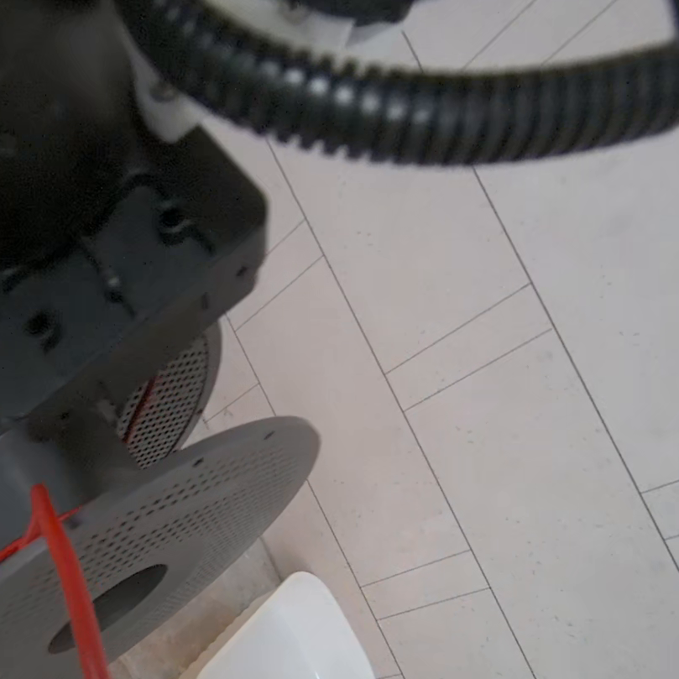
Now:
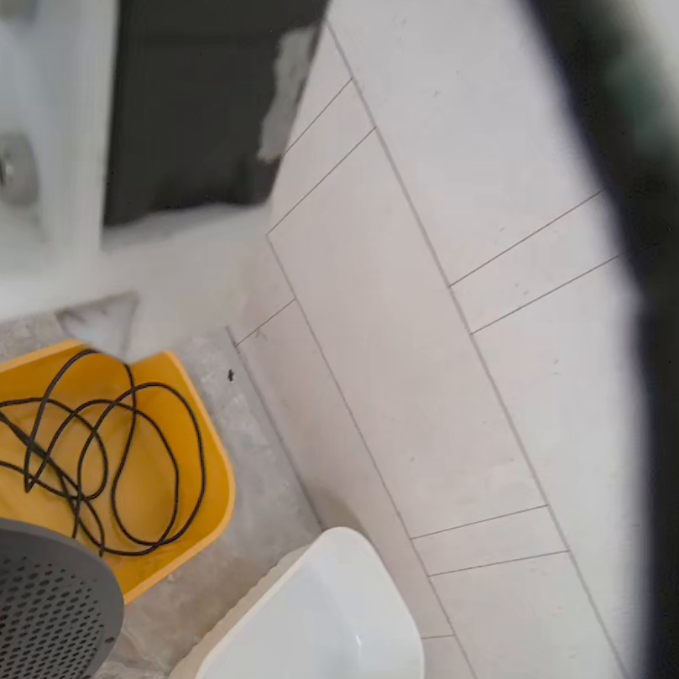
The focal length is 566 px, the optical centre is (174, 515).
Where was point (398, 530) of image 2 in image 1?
[350, 580]
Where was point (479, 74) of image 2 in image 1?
[401, 222]
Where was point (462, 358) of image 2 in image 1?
[398, 430]
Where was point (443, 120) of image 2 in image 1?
[376, 252]
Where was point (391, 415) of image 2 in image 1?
[342, 479]
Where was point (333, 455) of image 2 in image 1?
[292, 515]
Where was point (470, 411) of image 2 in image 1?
[406, 473]
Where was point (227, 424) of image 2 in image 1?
hidden
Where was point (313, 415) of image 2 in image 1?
hidden
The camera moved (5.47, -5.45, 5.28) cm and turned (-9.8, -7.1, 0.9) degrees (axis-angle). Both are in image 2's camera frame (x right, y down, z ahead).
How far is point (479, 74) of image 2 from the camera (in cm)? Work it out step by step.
Match in image 1: (401, 222)
Lens distortion: small, but non-square pixels can throw off triangulation
Depth by eye: about 36.4 cm
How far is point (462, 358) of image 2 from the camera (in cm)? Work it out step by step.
Match in image 1: (398, 430)
Lens distortion: small, but non-square pixels can throw off triangulation
Depth by eye: about 44.0 cm
